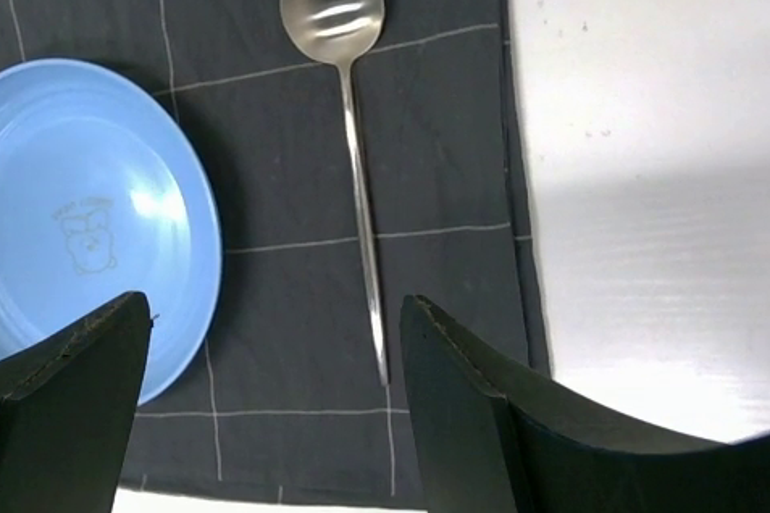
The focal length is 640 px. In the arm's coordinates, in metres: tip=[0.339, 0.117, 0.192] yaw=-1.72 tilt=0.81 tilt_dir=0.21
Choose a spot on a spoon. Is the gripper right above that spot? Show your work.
Spoon: at (351, 152)
Going straight down, the gripper lands at: (410, 227)
Error right in the picture ≈ -0.030 m
Error up in the picture ≈ 0.036 m
Picture right, in the arm's axes = (cos(yaw), sin(yaw)) = (cos(-1.72), sin(-1.72)) = (-0.149, -0.989)
Picture up, in the arm's axes = (-sin(yaw), cos(yaw)) = (0.989, -0.149)
Move = error right × picture right + error up × picture up = -0.030 × (-0.149, -0.989) + 0.036 × (0.989, -0.149) = (0.040, 0.024) m
New position = tip + move = (0.339, 0.117) + (0.040, 0.024) = (0.379, 0.141) m
Length of the move = √(0.040² + 0.024²) = 0.047 m
Lined up (within 0.02 m)? 0.047 ≥ 0.02, so no
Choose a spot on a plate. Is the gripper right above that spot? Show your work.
Plate: at (73, 225)
Going straight down, the gripper lands at: (410, 227)
Error right in the picture ≈ -0.197 m
Error up in the picture ≈ -0.007 m
Picture right, in the arm's axes = (cos(yaw), sin(yaw)) = (cos(-1.72), sin(-1.72)) = (-0.149, -0.989)
Picture up, in the arm's axes = (-sin(yaw), cos(yaw)) = (0.989, -0.149)
Move = error right × picture right + error up × picture up = -0.197 × (-0.149, -0.989) + (-0.007) × (0.989, -0.149) = (0.022, 0.196) m
New position = tip + move = (0.339, 0.117) + (0.022, 0.196) = (0.361, 0.313) m
Length of the move = √(0.022² + 0.196²) = 0.197 m
Lined up (within 0.02 m)? 0.197 ≥ 0.02, so no
